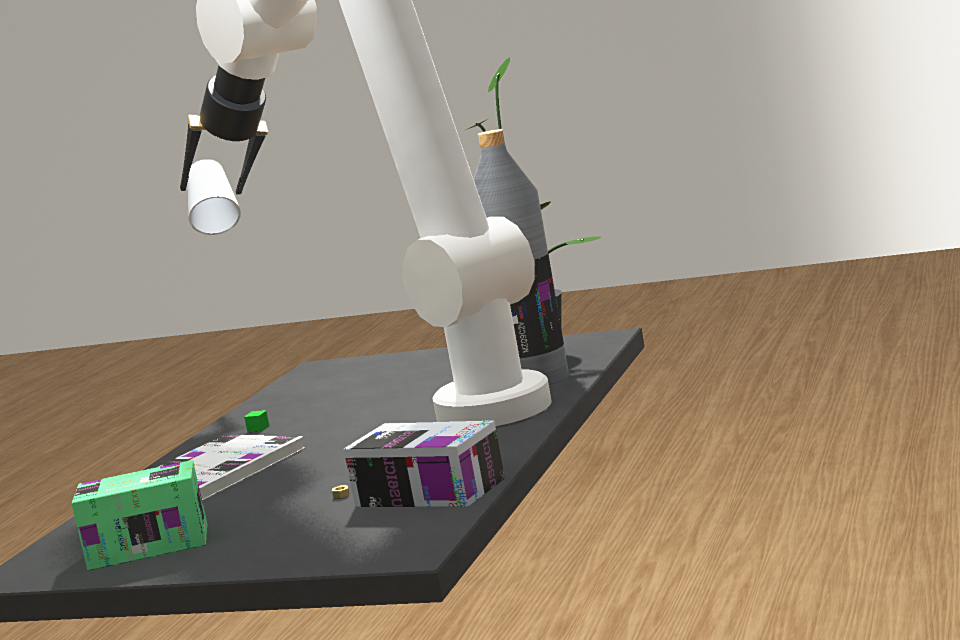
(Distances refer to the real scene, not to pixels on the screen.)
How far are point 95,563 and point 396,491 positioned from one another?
30.1 cm

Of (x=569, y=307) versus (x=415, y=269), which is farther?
(x=569, y=307)

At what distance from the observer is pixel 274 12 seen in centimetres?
194.9

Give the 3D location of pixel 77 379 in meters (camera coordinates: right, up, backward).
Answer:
(-1.637, -0.242, -6.564)

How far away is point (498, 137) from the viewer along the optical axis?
1924 mm

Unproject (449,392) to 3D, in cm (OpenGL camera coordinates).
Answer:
(-3.5, -8.4, -186.6)

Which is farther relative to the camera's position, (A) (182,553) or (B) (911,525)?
(B) (911,525)

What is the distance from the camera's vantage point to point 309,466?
1.796m

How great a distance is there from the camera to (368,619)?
11.270ft

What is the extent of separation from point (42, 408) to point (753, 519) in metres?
3.398

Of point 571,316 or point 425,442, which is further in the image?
point 571,316

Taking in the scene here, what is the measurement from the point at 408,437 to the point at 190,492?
219 mm

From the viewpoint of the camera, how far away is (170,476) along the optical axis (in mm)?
1588

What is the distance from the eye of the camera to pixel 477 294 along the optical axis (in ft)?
5.861

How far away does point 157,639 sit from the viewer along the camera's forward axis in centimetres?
354.1

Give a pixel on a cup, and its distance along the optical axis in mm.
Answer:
(211, 199), 2238 mm

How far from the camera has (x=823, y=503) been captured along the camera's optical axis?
3.630 meters

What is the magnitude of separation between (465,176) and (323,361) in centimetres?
59.3
